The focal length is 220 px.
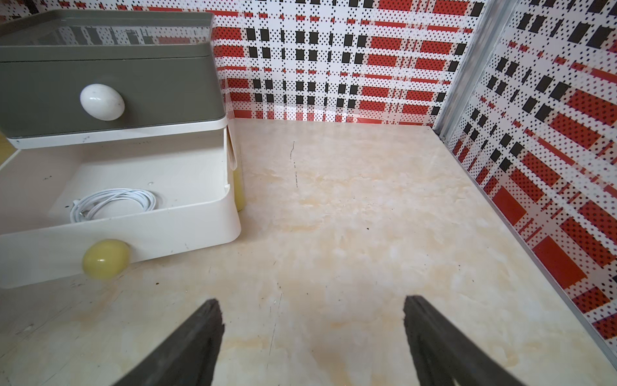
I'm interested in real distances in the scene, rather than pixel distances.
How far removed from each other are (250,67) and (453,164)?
509mm

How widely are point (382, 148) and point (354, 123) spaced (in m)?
0.117

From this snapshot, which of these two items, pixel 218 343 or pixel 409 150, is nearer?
pixel 218 343

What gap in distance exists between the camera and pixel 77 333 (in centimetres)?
23.2

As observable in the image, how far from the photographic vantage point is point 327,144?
50.0 centimetres

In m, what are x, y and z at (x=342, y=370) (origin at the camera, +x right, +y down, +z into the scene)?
(0.034, 0.164, 0.218)

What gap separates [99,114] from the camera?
0.196 metres

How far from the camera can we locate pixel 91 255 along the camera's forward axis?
17.1 cm

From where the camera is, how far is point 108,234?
0.180m

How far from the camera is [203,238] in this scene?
0.212m

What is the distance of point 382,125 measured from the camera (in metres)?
0.575

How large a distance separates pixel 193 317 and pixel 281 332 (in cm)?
18.3

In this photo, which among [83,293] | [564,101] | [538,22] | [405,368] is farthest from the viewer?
[538,22]

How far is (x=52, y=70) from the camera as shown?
187 mm

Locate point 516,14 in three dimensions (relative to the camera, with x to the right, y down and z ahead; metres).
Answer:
(0.403, -0.322, 0.411)

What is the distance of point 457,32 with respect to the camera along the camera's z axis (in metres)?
0.472

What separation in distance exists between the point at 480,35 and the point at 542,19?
0.107 meters

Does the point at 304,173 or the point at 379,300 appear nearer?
the point at 379,300

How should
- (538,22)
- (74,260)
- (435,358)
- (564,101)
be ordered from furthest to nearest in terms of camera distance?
1. (538,22)
2. (564,101)
3. (74,260)
4. (435,358)

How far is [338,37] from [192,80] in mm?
397

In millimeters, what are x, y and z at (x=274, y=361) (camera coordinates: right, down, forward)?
(-33, 157, 221)

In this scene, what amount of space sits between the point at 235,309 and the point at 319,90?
502mm

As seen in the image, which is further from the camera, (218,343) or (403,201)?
(403,201)
